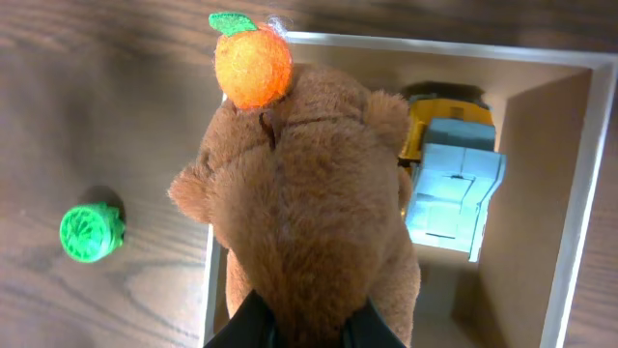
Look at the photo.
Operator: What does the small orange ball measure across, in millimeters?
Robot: about 20 millimeters
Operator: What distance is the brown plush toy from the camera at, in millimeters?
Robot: about 71 millimeters
